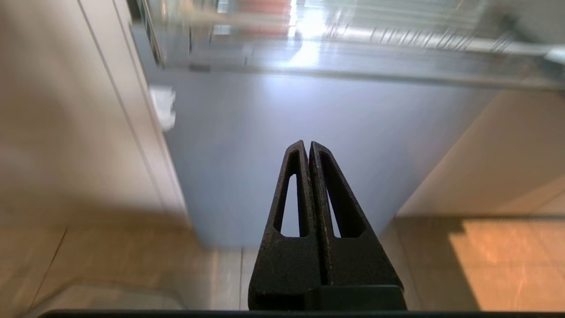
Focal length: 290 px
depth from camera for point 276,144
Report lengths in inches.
~22.8 inches
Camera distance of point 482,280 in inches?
~38.8 inches
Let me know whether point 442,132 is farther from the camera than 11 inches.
Yes
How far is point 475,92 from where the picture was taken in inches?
~20.2 inches
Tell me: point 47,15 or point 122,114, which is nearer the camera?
Point 47,15
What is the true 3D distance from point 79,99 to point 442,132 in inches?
~29.2 inches
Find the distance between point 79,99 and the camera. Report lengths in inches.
~21.9 inches
